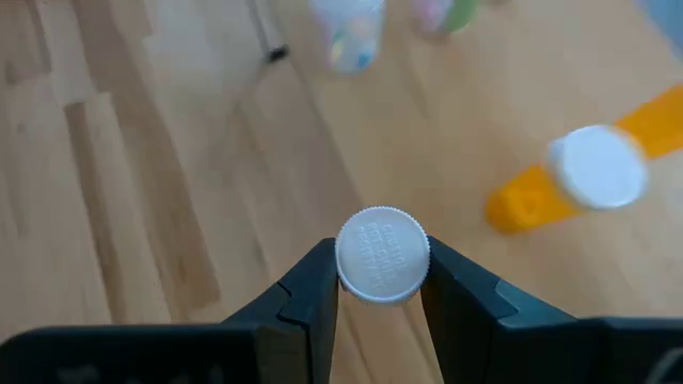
(1) From where this photo was taken, how far away is the spot at pixel (281,220)? No need to be exact.
Solution: Looks like 12 inches.
(2) Is the spot at pixel (426,97) at a shallower depth than the spot at pixel (8,256)?
Solution: yes
(3) How much farther than the spot at pixel (441,312) is the spot at pixel (74,206) from the camera? No need to be exact.
Solution: About 9 inches.
(4) If you stretched a string from the spot at pixel (8,256) straight to the spot at pixel (449,165), how long would it be? No need to be exact.
Solution: It's about 14 inches.
(5) Is the camera more than 10 inches away from the spot at pixel (449,165)?
Solution: no
